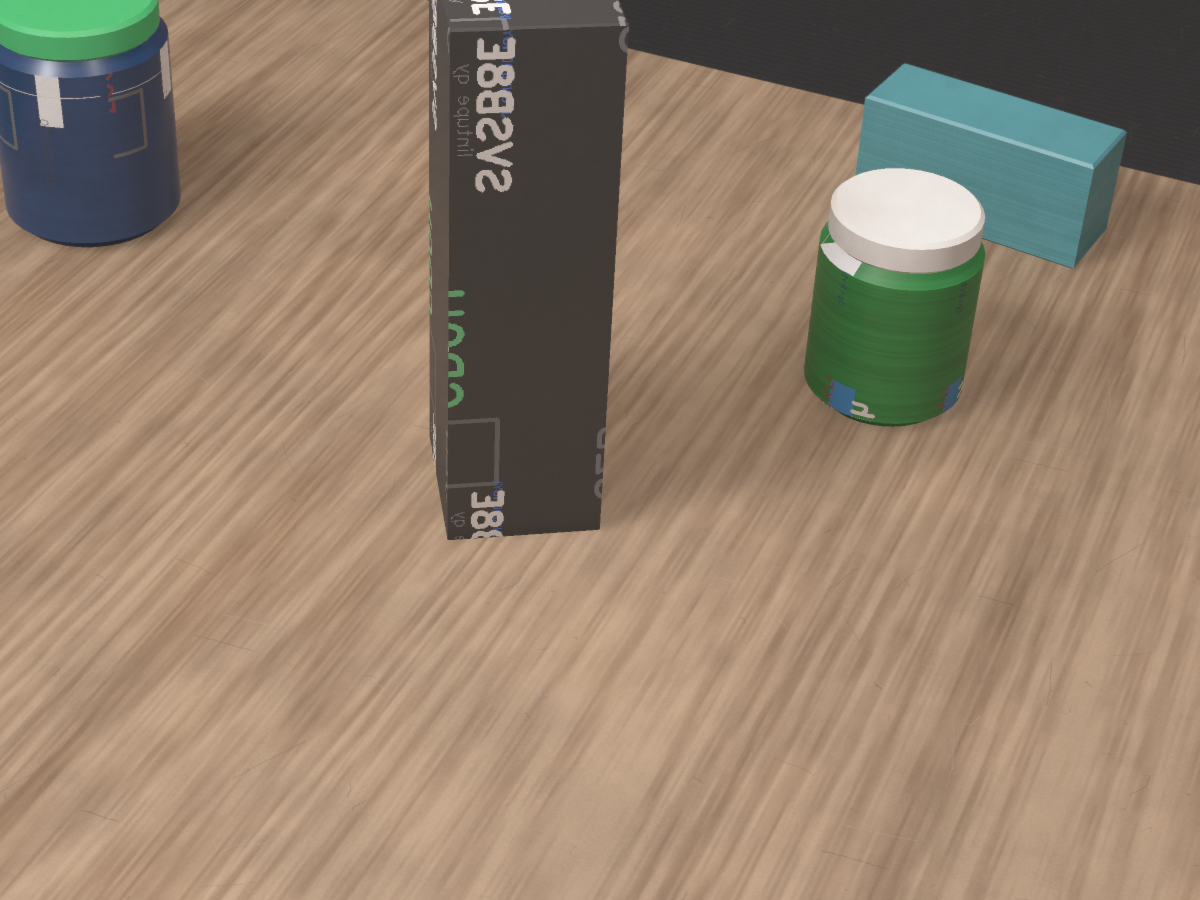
the jar seen at [895, 297] size along longest axis:
11.0 cm
range to the box seen at [522, 258]:
81.8 cm
Euclidean the jar seen at [895, 297]–the block seen at [999, 158]:
17.8 cm
the jar seen at [895, 297] est. width:
6.8 cm
